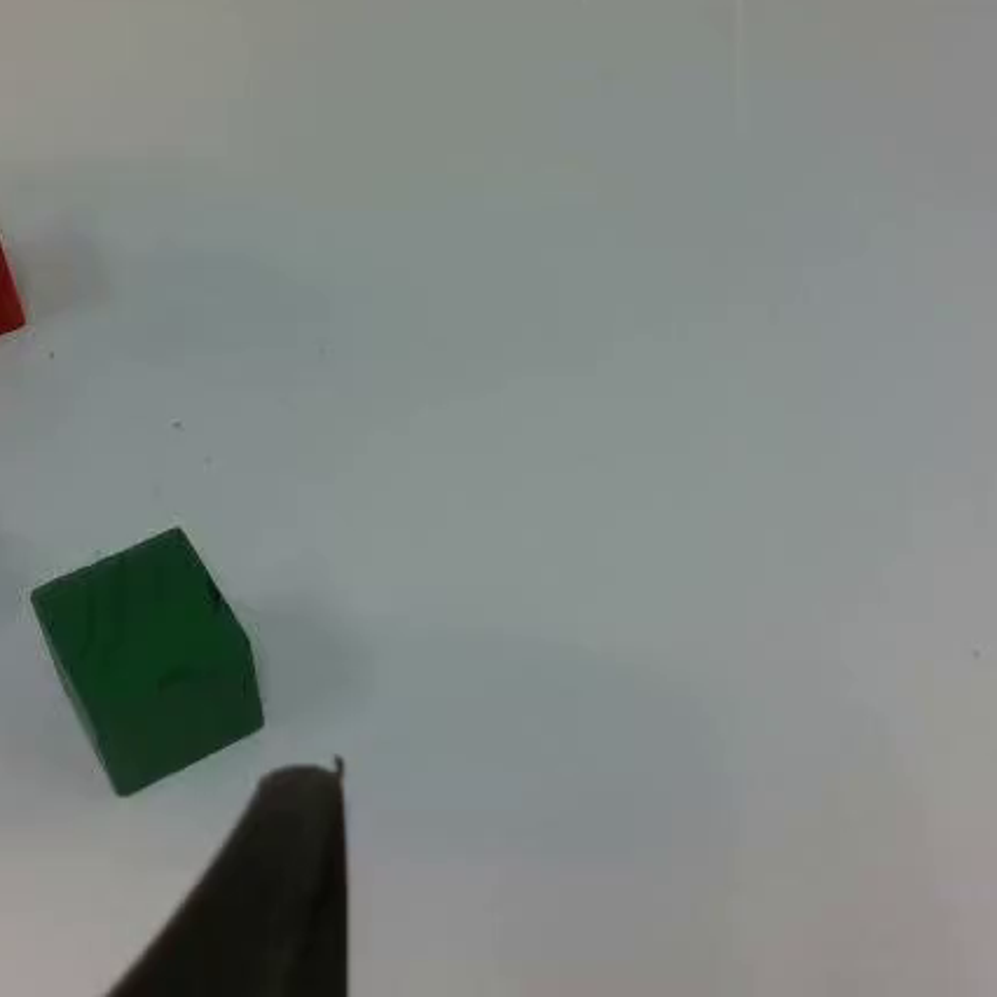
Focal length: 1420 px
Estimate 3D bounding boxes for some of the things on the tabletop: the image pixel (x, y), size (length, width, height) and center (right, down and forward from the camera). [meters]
green cube: [146, 647], [0.050, 0.049, 0.050], [-0.103, 0.052, 0.418] m

